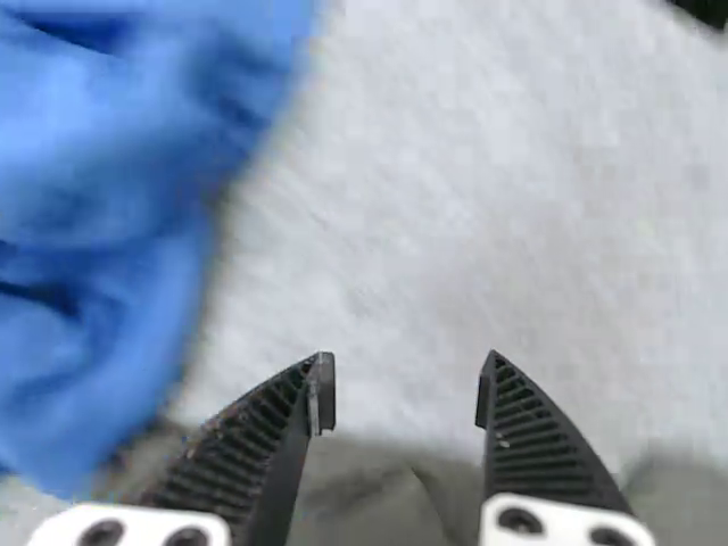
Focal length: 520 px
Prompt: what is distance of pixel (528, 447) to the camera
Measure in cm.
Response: 9.1 cm

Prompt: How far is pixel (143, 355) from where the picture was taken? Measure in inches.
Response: 7.6 in

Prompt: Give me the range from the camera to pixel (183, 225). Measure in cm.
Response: 19.9 cm

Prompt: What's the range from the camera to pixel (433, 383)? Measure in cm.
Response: 22.4 cm

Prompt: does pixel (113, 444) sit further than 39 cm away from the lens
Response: no

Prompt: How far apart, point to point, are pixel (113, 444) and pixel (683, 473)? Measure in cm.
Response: 25.5 cm

